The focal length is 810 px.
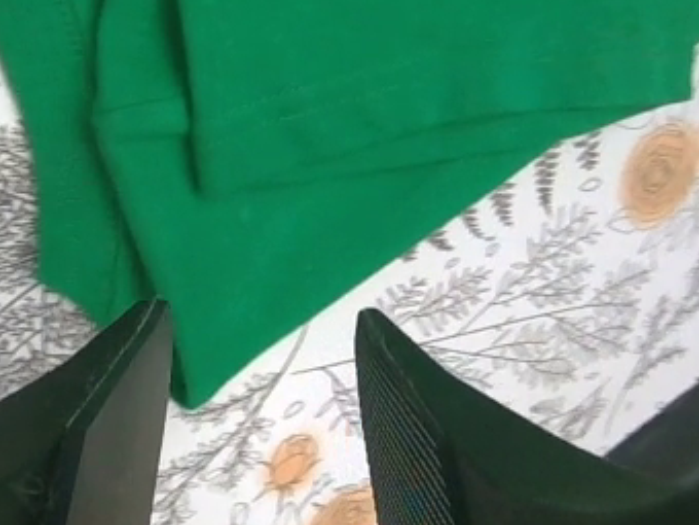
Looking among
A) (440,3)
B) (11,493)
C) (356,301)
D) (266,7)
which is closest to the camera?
(11,493)

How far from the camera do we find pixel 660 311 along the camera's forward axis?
1.137ft

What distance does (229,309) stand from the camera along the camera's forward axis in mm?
221

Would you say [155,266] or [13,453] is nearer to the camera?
[13,453]

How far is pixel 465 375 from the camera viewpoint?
0.299m

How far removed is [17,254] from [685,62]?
0.214 m

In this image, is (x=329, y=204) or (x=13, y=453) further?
(x=329, y=204)

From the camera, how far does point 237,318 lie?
0.732 feet

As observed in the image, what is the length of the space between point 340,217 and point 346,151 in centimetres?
2.2

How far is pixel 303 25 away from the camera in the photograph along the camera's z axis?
19.7cm

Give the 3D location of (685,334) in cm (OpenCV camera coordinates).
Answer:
(14.2, 3.0, 36.1)

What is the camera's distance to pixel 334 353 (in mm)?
263

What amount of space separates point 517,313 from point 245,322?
11.8 centimetres

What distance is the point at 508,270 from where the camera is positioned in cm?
29.1

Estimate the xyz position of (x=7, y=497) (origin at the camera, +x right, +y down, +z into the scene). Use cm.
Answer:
(-2.7, 1.9, 6.2)

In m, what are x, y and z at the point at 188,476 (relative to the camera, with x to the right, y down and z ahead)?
(-0.050, 0.066, 0.250)

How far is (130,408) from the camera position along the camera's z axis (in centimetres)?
10.8

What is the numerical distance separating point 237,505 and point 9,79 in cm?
15.5

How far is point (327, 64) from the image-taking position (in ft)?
0.668

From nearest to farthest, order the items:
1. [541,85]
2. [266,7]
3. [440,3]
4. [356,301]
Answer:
[266,7], [440,3], [541,85], [356,301]

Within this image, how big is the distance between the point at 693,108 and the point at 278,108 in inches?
7.27

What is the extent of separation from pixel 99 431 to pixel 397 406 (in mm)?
36

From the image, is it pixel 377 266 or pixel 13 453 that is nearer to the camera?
pixel 13 453
